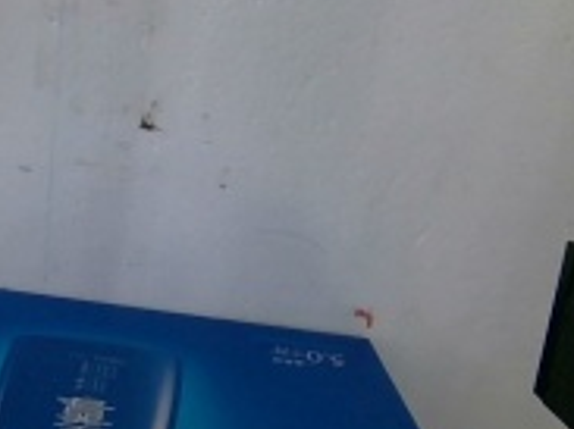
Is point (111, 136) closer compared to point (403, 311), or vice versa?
point (111, 136)

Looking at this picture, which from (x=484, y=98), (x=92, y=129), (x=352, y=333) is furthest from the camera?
(x=352, y=333)

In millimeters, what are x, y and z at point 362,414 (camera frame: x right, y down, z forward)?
(27, 76, 263)

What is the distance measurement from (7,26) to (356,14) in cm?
14.4

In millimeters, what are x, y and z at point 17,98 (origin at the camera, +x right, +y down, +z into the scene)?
(-116, -51, 280)

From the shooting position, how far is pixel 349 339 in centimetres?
32.8

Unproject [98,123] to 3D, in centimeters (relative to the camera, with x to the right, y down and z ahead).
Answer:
(-8.2, -4.0, 28.9)

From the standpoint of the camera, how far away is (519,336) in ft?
1.145

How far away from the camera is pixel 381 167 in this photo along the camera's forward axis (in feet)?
1.032

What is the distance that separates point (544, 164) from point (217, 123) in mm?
145

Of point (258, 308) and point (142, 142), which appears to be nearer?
point (142, 142)

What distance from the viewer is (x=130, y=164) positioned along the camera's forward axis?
0.970ft

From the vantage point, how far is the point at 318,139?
0.307m

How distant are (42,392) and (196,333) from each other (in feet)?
0.290

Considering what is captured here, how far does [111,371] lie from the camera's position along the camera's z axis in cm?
24.9

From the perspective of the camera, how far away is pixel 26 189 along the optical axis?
0.954 ft

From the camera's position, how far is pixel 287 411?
0.251m

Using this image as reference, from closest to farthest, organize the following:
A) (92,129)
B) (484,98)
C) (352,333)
(92,129), (484,98), (352,333)

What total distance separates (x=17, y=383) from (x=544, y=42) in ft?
0.830

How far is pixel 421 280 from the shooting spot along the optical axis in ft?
1.092

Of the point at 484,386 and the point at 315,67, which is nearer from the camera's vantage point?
the point at 315,67

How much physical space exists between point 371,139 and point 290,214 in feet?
0.157

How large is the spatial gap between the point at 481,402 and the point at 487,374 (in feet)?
0.052
